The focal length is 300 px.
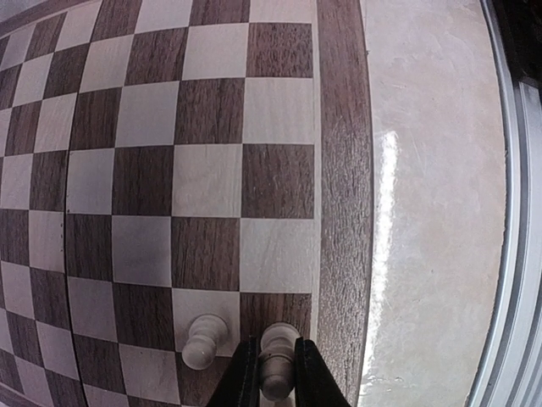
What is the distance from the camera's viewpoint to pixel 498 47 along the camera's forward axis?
0.147 meters

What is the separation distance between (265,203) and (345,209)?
3.3cm

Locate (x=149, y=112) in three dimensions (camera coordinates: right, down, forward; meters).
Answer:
(-0.055, -0.041, 0.123)

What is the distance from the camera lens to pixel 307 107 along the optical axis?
0.123m

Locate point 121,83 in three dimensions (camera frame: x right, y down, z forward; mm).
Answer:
(-73, -58, 124)

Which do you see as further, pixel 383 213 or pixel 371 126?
pixel 383 213

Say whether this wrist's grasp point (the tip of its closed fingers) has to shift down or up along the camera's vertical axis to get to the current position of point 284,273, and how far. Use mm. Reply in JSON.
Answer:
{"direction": "up", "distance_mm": 22}

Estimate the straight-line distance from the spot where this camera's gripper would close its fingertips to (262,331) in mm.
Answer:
25

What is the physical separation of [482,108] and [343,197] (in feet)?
0.384

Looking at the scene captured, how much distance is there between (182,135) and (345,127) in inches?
2.75

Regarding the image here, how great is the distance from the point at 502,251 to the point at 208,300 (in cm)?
16.8

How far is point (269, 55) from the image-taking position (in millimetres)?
124

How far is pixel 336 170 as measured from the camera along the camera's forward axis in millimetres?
121

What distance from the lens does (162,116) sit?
0.404ft

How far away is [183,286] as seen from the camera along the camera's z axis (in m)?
0.120

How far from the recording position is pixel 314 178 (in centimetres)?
12.1

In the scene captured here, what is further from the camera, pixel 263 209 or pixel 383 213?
pixel 383 213

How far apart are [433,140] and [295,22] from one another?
3.75 inches

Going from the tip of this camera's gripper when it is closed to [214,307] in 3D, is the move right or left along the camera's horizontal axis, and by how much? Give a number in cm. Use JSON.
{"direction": "left", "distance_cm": 2.5}

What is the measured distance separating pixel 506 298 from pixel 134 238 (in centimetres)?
21.1

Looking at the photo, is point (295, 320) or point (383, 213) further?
point (383, 213)

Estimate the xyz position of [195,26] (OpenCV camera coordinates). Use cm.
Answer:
(-3.7, -8.6, 12.5)

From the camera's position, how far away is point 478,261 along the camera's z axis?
0.142 metres

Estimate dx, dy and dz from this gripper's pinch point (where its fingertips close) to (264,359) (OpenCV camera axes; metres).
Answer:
(-0.004, -0.003, -0.010)

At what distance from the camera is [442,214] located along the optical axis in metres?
0.144
